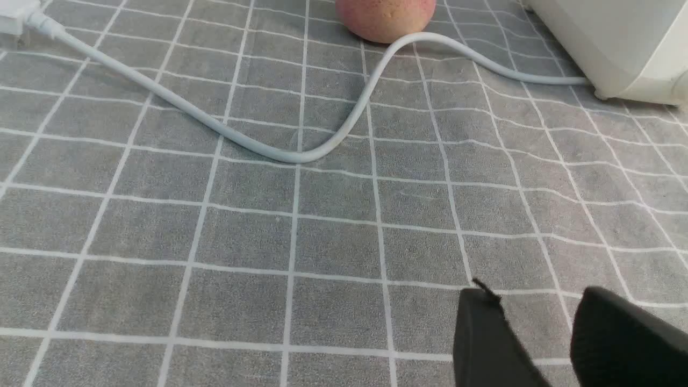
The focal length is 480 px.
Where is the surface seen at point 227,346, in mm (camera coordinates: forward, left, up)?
(196, 48, -59)

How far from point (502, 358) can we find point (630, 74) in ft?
1.257

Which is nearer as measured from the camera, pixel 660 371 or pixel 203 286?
pixel 660 371

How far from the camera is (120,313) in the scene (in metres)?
0.193

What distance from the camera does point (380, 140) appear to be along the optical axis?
32.4 cm

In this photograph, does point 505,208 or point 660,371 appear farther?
point 505,208

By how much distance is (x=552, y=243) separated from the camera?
0.299m

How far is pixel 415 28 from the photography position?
38.7 cm

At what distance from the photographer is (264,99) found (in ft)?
1.050

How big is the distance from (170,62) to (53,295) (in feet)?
0.597

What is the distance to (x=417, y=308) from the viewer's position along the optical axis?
23.5 centimetres

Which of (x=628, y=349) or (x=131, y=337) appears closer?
(x=628, y=349)

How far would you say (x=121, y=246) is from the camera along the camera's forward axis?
21.5 centimetres

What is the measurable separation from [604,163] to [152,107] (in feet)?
1.069

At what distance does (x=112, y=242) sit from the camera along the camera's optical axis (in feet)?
0.704

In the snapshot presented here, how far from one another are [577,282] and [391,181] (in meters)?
0.122

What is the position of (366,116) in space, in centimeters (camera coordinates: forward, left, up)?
(33.9, -1.3, 5.8)

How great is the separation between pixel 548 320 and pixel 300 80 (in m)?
0.223

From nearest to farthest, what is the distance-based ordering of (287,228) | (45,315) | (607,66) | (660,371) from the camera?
(660,371), (45,315), (287,228), (607,66)

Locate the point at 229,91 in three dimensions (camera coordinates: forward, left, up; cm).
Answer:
(31.5, 7.7, 7.0)

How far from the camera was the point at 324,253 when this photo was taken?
24.2 centimetres

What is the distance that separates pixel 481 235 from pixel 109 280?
0.196 meters

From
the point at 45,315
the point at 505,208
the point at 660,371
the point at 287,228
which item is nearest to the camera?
the point at 660,371
